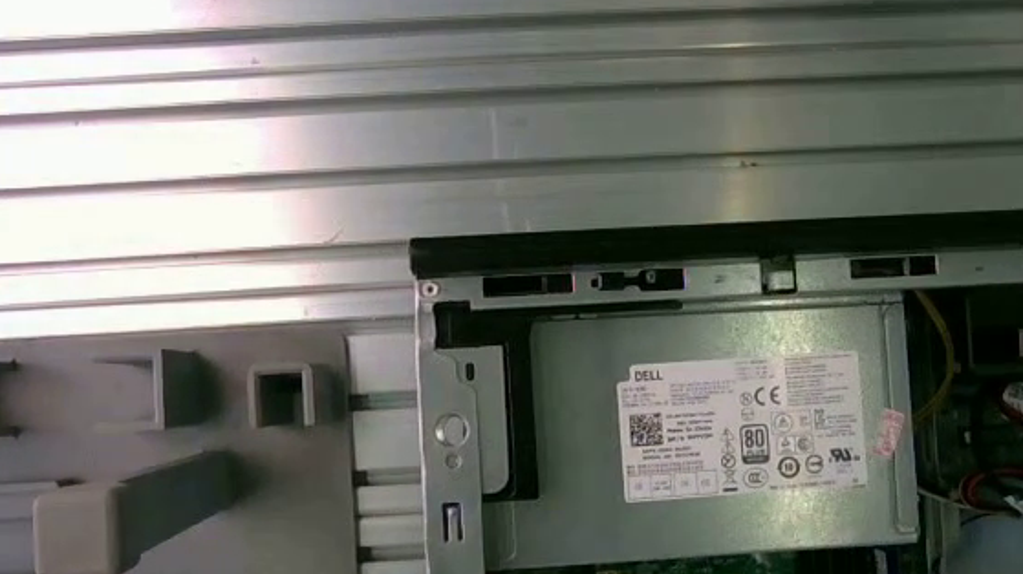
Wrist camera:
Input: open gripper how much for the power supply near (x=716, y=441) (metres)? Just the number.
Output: 0.110
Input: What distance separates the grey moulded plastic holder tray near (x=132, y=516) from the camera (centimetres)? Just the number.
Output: 24.8
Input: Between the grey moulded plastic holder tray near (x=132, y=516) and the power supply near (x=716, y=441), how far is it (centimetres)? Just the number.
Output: 19.6
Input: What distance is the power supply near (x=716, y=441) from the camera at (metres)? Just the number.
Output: 0.225
